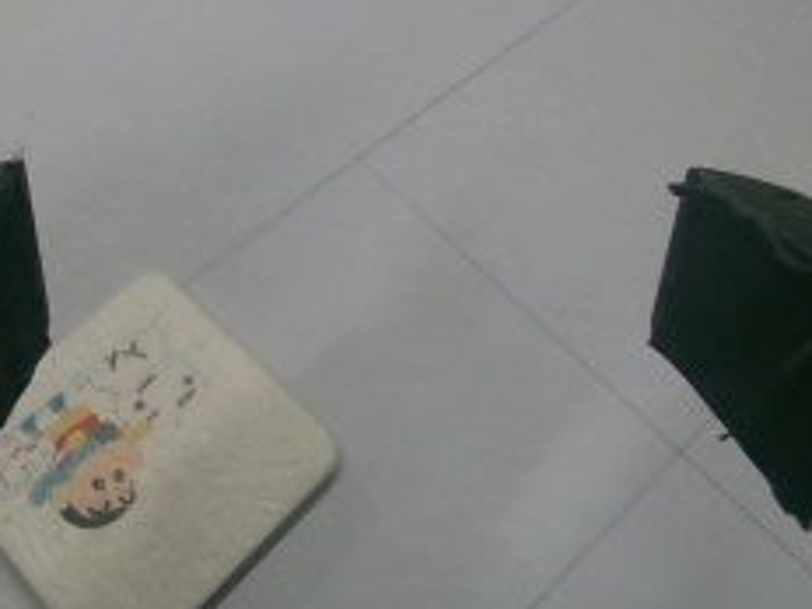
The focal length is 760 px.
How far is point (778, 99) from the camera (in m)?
0.184
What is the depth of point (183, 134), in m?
0.183
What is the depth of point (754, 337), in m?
0.082
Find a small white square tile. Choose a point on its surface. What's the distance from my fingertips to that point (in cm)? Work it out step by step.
Where the fingertips would meet: at (334, 244), depth ≈ 10.8 cm
Small white square tile: at (155, 491), depth ≈ 14.0 cm
Ahead = object depth - fingertip depth = 14.0 - 10.8 = 3.2 cm
Right of the fingertips ≈ -3.2 cm
Down from the fingertips ≈ 4.4 cm
Straight-line distance = √(ahead² + right² + down²) = √(3.2² + (-3.2)² + 4.4²) = 6.3 cm
